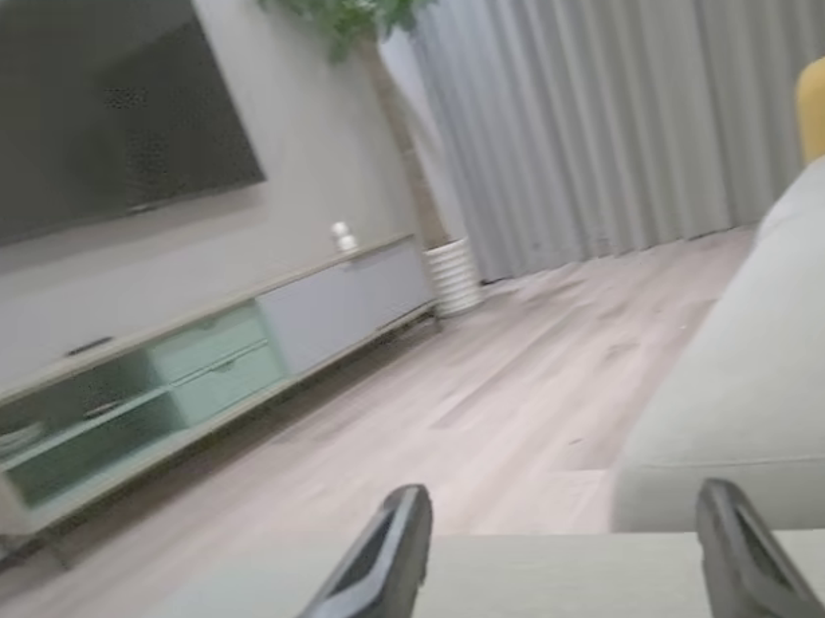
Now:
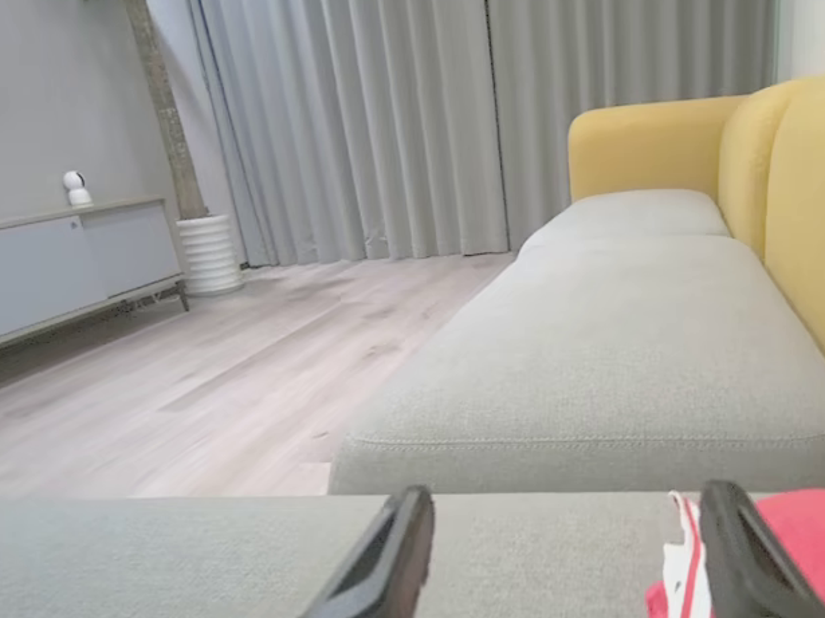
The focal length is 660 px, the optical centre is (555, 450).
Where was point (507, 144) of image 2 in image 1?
[725, 114]
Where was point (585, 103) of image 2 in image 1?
[811, 54]
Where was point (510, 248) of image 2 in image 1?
[736, 224]
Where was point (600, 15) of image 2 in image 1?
out of view
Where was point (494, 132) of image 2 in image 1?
[710, 105]
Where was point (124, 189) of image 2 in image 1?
[380, 230]
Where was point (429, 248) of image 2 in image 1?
[652, 238]
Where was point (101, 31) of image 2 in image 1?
[347, 91]
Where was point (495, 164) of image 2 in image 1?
[714, 138]
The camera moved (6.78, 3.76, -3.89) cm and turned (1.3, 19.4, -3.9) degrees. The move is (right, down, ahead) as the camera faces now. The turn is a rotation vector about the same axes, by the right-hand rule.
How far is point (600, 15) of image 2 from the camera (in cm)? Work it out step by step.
In image 1: out of view, so can't triangulate
Estimated depth ~ 332.2 cm
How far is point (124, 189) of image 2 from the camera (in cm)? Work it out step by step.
In image 1: (380, 230)
Lens distortion: small
Corrected for the turn = (380, 230) rotated by (-1.3, -19.4, 3.9) degrees = (128, 191)
Disparity in x = 128 - 124 = 4 px, too small to triangulate
Estimated depth ~ 311.0 cm
